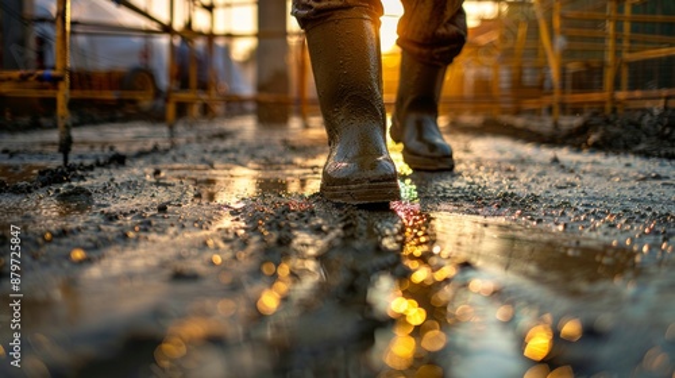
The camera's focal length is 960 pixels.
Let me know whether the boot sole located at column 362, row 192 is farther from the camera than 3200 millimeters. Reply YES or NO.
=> NO
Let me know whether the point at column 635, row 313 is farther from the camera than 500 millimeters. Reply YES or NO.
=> YES
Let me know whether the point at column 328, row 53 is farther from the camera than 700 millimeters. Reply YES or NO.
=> YES
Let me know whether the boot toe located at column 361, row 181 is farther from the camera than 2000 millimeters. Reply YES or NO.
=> NO
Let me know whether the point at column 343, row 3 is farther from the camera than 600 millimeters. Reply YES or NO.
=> YES
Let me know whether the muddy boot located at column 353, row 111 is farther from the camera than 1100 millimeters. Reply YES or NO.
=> YES
